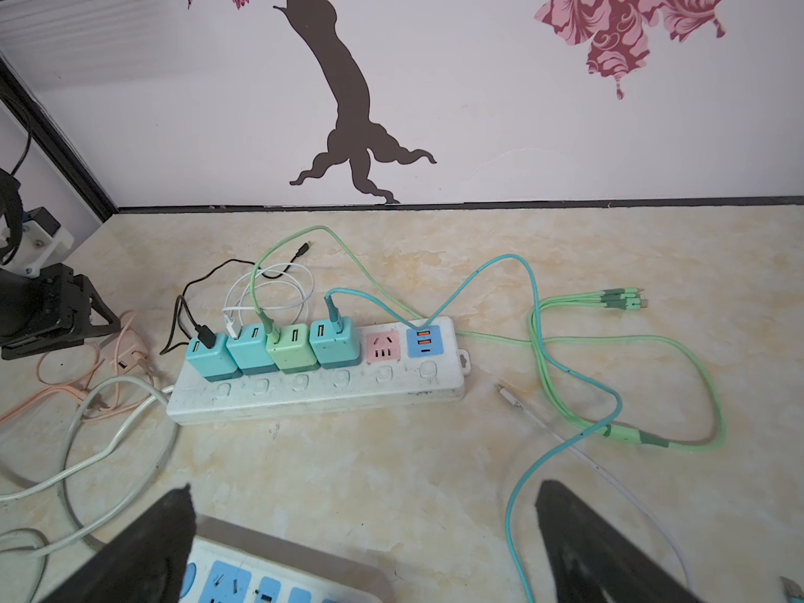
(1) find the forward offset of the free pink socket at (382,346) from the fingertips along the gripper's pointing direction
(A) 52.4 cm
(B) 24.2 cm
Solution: B
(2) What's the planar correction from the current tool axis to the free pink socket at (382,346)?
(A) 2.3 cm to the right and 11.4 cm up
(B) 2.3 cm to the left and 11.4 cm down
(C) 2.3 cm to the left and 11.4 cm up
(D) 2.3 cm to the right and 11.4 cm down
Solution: D
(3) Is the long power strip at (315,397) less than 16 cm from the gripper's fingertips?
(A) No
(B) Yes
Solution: A
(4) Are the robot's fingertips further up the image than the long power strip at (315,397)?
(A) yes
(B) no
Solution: B
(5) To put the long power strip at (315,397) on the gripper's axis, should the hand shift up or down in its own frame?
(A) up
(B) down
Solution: B
